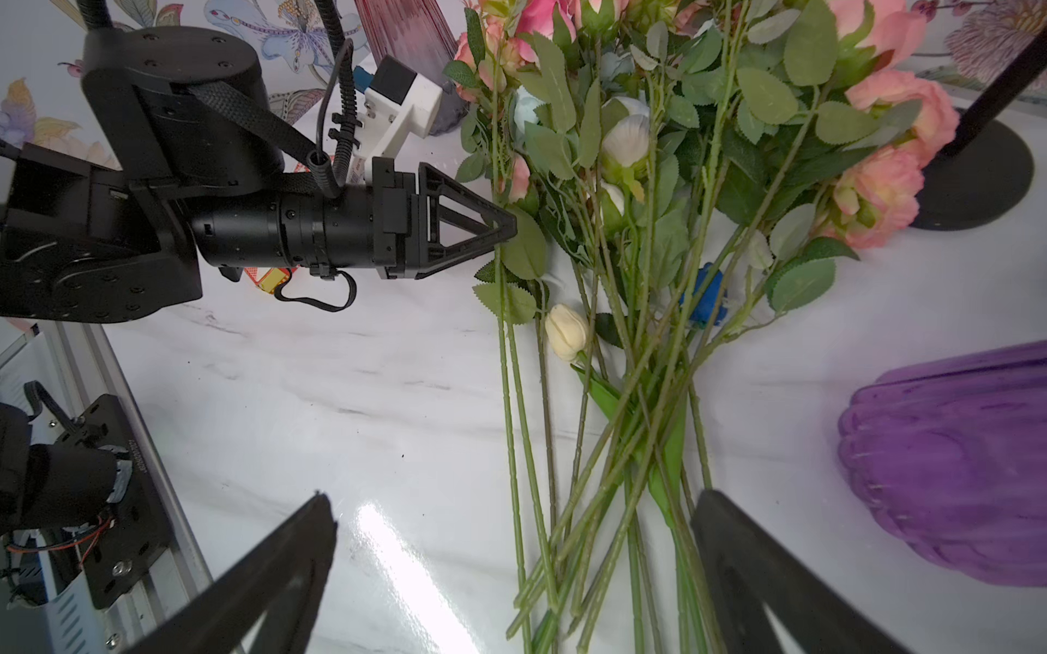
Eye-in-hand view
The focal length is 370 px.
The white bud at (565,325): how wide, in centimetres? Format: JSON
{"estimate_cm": 4}
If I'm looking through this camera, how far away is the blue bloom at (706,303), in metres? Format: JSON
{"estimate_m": 0.27}
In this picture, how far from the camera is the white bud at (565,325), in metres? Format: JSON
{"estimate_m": 0.29}
